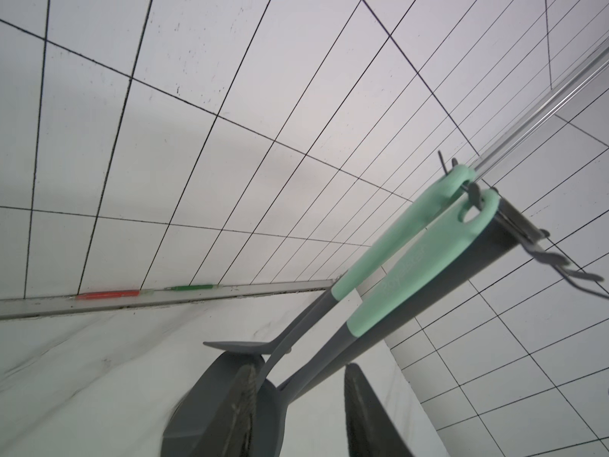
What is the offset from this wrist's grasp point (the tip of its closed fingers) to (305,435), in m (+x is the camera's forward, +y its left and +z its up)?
(0.312, -0.004, -0.257)

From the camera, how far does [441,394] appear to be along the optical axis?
2.019 feet

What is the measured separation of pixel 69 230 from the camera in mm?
299

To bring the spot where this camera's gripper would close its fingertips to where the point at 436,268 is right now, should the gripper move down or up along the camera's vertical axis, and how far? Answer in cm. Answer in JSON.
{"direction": "up", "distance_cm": 3.2}

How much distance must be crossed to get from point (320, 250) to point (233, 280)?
8.03 inches

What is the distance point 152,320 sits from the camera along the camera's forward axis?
0.370 m

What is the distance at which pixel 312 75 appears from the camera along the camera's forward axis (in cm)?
29.2

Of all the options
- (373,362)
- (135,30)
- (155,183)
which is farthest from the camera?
(373,362)

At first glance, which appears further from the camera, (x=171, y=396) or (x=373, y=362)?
(x=373, y=362)

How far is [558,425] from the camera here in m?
0.481

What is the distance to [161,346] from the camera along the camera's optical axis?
0.357 meters

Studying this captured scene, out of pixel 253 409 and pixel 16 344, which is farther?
pixel 16 344

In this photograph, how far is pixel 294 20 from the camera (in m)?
0.244

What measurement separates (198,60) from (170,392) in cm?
36.8

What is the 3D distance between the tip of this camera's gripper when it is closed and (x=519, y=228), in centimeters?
12.9

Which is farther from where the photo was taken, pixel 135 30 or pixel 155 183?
pixel 155 183

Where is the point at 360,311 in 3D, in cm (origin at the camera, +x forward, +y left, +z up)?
(16.0, -3.5, -4.8)

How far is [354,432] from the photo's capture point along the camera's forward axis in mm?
71

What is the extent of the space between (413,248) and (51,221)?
0.374m

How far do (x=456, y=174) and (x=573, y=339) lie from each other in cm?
57.2

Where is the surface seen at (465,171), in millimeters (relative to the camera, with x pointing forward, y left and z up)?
(139, -85, 28)

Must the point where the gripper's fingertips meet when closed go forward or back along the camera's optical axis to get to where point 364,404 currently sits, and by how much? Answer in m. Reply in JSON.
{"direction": "back", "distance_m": 0.023}

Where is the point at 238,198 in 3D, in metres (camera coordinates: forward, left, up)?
(0.382, 0.098, 0.042)

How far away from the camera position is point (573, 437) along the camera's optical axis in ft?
1.531

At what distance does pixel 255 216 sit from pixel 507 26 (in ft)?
1.409

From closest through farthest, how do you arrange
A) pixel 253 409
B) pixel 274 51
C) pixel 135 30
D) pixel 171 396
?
1. pixel 253 409
2. pixel 135 30
3. pixel 274 51
4. pixel 171 396

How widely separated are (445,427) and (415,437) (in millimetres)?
113
